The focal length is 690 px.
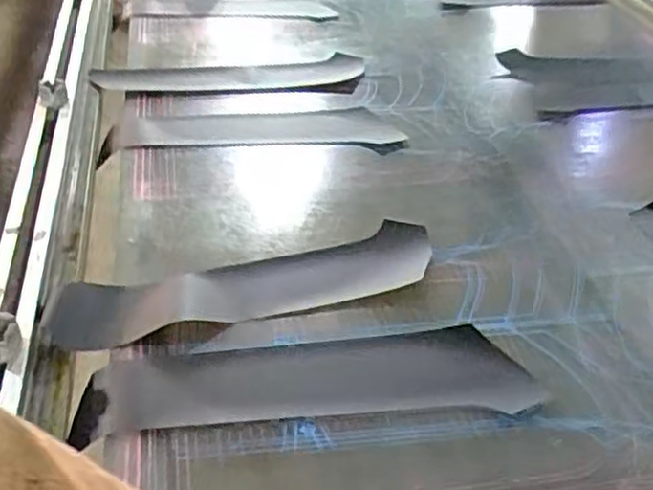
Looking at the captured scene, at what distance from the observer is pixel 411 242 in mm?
841

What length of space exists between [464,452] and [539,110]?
0.647m

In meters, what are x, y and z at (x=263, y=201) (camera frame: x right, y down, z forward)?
(-0.084, -0.058, 0.912)

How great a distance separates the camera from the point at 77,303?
72.9cm

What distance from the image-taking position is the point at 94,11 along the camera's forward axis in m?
1.524

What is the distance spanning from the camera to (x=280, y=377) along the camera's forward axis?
26.61 inches

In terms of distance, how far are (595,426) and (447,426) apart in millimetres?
139

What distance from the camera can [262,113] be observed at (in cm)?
113.0

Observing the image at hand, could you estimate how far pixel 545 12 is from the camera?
4.553ft

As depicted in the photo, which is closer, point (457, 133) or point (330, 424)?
point (330, 424)

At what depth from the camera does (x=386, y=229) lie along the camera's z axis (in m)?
0.848

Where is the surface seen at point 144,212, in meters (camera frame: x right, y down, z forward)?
(-0.233, -0.041, 0.882)

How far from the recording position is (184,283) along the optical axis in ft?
2.487

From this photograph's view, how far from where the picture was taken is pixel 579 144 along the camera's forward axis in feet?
3.414

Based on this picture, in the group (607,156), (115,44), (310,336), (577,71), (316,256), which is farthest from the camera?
(115,44)

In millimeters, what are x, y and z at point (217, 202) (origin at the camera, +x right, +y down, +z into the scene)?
(-143, -56, 904)

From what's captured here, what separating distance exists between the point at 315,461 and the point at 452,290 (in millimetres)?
268

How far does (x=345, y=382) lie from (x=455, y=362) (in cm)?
12.0

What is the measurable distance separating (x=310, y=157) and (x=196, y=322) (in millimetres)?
359

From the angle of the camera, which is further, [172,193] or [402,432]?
[172,193]

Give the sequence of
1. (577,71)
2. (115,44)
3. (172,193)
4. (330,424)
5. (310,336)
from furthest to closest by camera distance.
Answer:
(115,44) > (577,71) > (172,193) > (310,336) > (330,424)

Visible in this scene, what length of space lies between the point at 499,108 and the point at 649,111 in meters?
0.239

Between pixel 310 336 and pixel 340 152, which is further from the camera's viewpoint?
pixel 340 152
